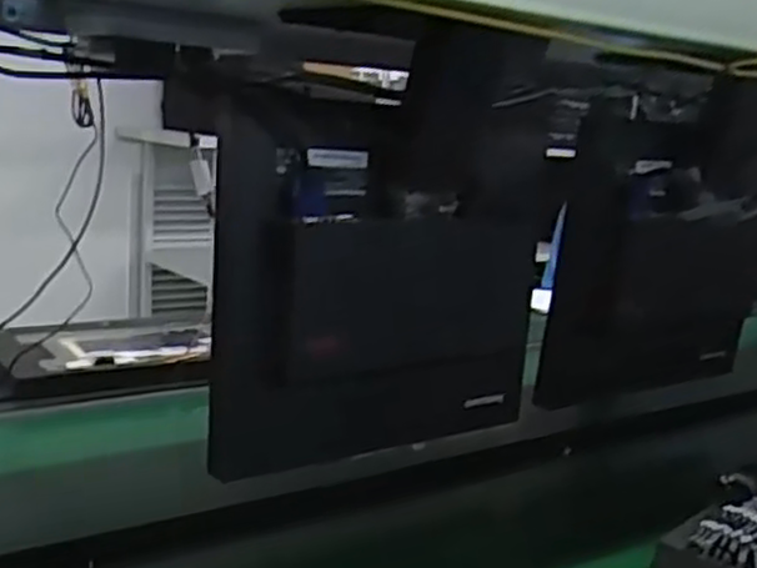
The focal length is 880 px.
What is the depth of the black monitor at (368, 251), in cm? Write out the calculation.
Endpoints: (434, 24), (431, 439)
Actual size ≈ 36.7 cm
Size in the image = √((434 − 431)² + (439 − 24)²) = 415 px
Distance from the camera = focal length × actual size ÷ size in the image = 880 × 36.7 ÷ 415 = 77.8 cm
